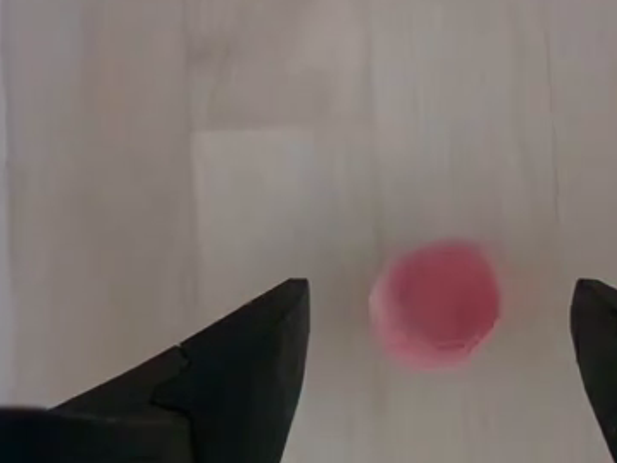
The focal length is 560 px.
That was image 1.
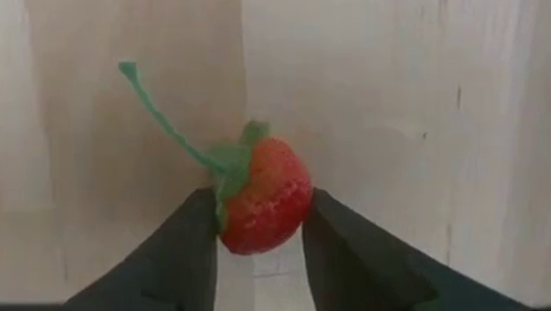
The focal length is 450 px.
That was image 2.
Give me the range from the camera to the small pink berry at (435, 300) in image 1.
Estimated at 14.0 centimeters.

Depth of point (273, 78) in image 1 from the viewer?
The camera is 14.6 centimeters from point (273, 78) in image 1.

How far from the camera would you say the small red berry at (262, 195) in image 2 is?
About 9.4 centimeters.

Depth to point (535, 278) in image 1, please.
The camera is 13.8 centimeters from point (535, 278) in image 1.

